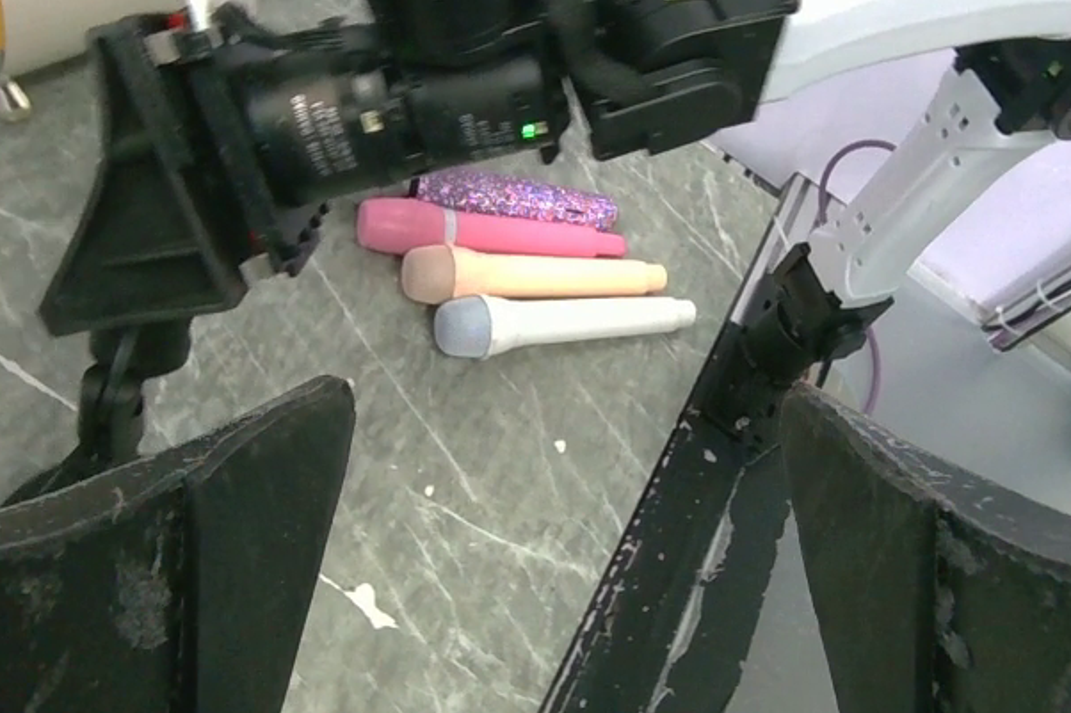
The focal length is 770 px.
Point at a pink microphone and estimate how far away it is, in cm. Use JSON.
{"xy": [399, 226], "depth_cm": 58.4}
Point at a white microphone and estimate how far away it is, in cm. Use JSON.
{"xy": [483, 324], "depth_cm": 55.5}
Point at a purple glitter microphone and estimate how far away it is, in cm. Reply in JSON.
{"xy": [467, 191], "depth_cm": 63.2}
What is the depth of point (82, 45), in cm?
52.4
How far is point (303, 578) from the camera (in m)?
0.13
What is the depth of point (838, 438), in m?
0.11
